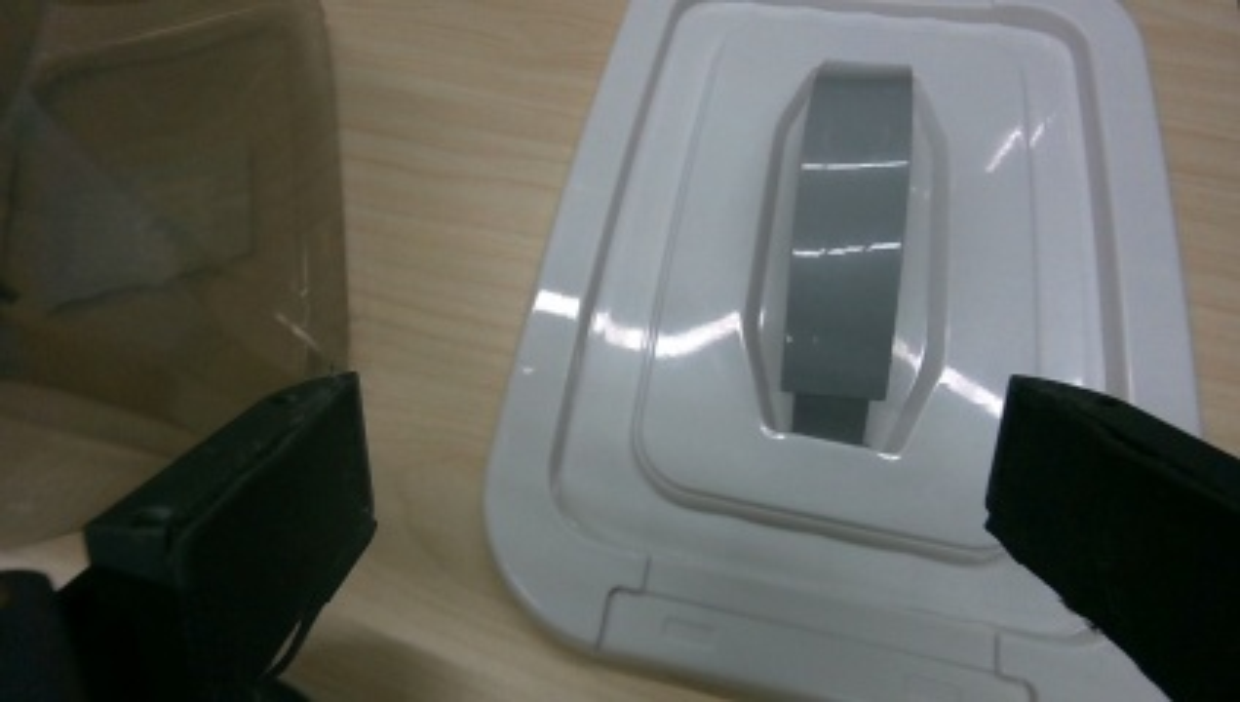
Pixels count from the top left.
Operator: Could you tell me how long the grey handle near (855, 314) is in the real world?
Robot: 3.7 inches
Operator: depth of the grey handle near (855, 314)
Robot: 5.7 inches
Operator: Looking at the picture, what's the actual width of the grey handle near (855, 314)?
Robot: 1.0 inches
